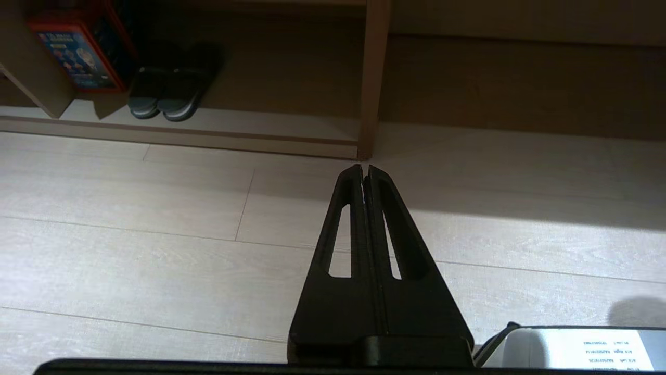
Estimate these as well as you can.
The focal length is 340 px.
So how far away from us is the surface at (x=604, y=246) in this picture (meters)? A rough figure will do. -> The camera's distance to the surface at (x=604, y=246) comes out to 0.74 m.
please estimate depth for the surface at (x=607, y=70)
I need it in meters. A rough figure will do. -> The surface at (x=607, y=70) sits 1.02 m from the camera.
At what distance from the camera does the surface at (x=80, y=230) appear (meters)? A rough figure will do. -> The estimated depth of the surface at (x=80, y=230) from the camera is 0.80 m.
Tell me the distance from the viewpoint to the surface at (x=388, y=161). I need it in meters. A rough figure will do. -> Relative to the camera, the surface at (x=388, y=161) sits at a depth of 0.87 m.
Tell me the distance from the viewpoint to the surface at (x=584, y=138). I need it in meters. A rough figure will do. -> Looking through the camera, the surface at (x=584, y=138) is about 0.89 m away.
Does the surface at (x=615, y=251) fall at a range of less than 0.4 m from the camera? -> no
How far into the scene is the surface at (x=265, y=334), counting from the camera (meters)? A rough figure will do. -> The depth of the surface at (x=265, y=334) is 0.67 m.
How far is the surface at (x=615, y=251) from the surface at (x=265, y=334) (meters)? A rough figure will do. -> Measured point to point, the surface at (x=615, y=251) and the surface at (x=265, y=334) are 0.77 m apart.
